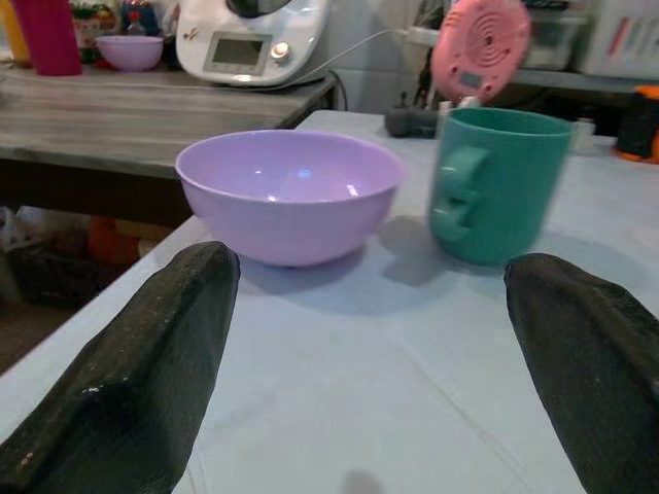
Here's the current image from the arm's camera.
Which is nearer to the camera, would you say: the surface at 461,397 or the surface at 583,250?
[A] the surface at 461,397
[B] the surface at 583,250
[A] the surface at 461,397
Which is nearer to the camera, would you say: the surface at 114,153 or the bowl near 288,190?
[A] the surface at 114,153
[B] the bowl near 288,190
[B] the bowl near 288,190
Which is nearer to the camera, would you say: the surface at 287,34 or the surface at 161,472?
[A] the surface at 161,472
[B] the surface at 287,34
[A] the surface at 161,472
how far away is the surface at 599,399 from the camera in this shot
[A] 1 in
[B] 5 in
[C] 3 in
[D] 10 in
[C] 3 in
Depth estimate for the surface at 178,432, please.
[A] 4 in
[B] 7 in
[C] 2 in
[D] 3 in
[D] 3 in
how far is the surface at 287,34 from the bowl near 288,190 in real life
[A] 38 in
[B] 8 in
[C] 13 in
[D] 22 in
[D] 22 in
